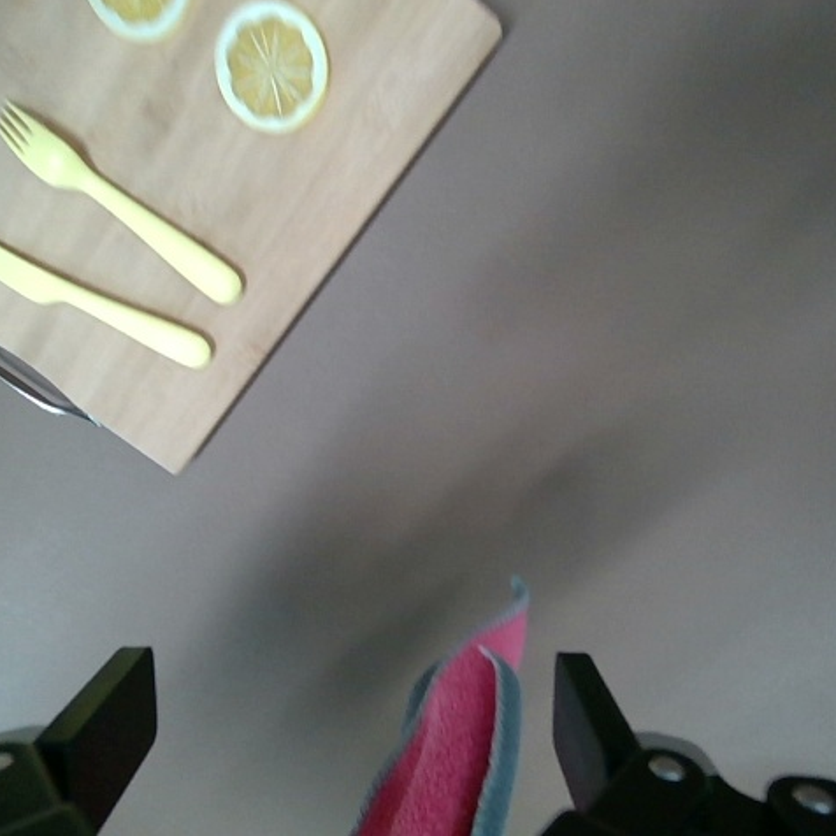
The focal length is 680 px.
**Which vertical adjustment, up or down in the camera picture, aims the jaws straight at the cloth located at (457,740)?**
down

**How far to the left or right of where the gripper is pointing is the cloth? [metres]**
right 0.027

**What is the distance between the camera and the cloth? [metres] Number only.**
0.209

